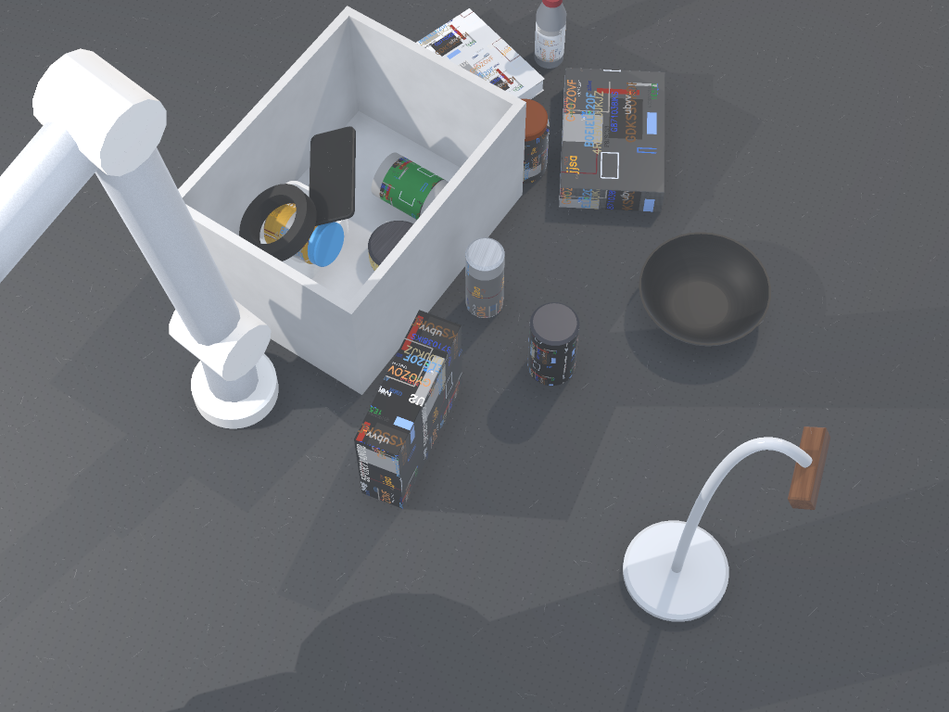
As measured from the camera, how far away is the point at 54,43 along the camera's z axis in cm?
256.5

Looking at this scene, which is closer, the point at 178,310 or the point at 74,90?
the point at 74,90

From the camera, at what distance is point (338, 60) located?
92.61 inches

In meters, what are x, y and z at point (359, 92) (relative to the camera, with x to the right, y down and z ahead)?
(-0.171, -0.391, 2.455)

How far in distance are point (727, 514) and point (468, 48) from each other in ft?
2.73

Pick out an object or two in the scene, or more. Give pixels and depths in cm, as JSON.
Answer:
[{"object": "phone", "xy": [333, 174], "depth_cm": 226.3}]

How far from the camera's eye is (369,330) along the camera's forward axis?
216.3 centimetres

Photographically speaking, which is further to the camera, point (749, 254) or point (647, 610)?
point (749, 254)

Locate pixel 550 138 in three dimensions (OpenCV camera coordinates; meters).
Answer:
(0.113, -0.325, 2.478)

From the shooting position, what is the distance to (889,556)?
2156 mm

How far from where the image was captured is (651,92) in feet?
8.05

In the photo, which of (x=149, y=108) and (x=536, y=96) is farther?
(x=536, y=96)

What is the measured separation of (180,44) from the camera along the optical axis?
8.414 feet

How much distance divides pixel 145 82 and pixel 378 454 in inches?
31.84

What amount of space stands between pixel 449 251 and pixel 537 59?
0.42 m

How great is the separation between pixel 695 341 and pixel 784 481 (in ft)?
0.75

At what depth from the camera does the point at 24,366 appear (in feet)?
7.52

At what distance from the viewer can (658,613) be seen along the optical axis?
6.900ft
